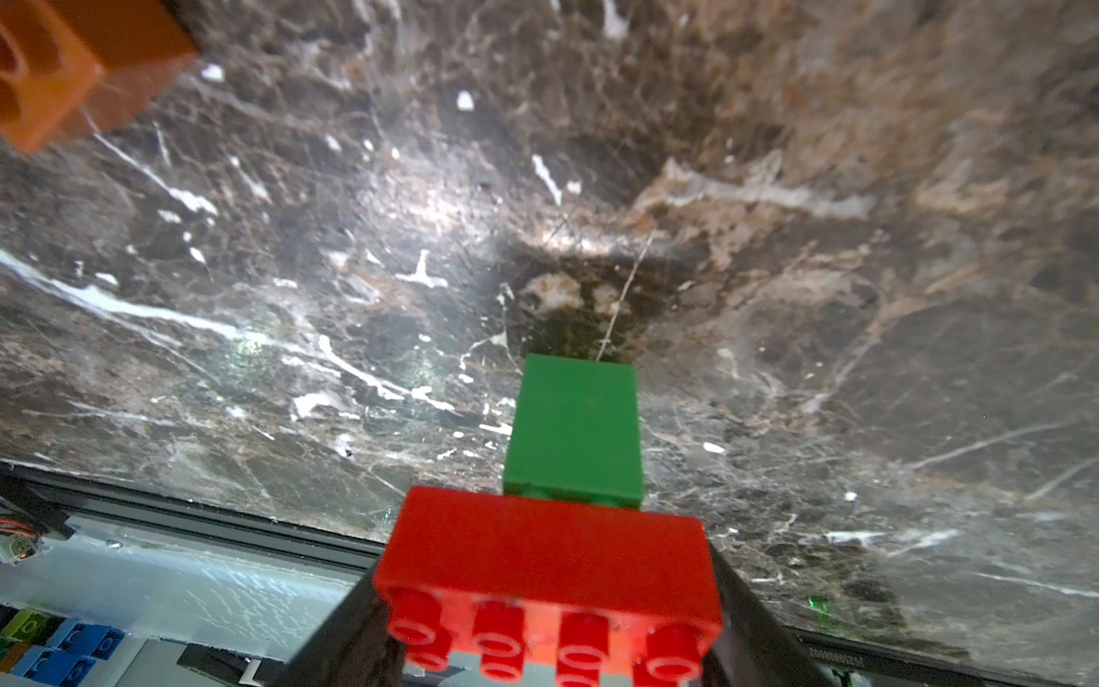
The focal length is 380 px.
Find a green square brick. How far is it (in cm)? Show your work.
Location: (574, 449)
Edge pixels: (514, 423), (638, 438)
Size in pixels = sqrt((638 - 514)^2 + (438 - 423)^2) = 125 px
Real size ≈ 3.1 cm
Depth = focal length * real size / size in pixels = 380 * 3.1 / 125 = 9.4 cm
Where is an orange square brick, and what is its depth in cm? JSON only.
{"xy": [101, 65], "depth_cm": 6.1}
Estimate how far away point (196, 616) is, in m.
0.435
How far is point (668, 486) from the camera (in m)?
0.151
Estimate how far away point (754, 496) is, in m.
0.148
